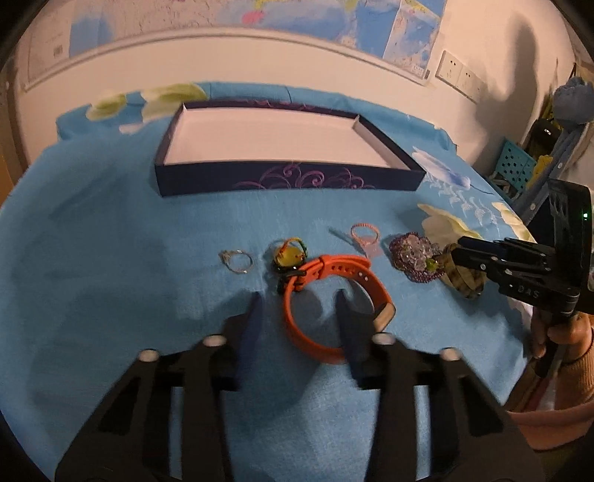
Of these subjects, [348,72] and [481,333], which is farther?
[348,72]

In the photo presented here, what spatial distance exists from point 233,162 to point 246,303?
0.109m

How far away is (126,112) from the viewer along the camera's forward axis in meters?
0.263

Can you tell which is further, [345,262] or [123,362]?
[345,262]

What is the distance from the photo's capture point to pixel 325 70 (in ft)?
1.157

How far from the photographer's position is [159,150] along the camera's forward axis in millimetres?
161

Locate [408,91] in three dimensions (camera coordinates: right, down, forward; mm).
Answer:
(267, -358, 423)

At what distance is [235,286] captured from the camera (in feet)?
0.436

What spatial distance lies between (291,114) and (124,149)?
248mm

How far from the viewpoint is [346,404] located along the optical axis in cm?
9.7

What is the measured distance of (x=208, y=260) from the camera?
0.461 ft

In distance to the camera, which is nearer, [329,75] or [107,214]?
[107,214]

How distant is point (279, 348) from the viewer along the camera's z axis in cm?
11.4

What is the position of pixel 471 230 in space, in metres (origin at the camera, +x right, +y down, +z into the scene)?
(0.230, -0.011, 0.242)

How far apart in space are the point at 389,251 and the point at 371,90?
0.413m

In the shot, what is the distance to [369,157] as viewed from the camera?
304mm

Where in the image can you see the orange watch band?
(334,296)

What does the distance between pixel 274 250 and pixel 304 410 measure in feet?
0.344
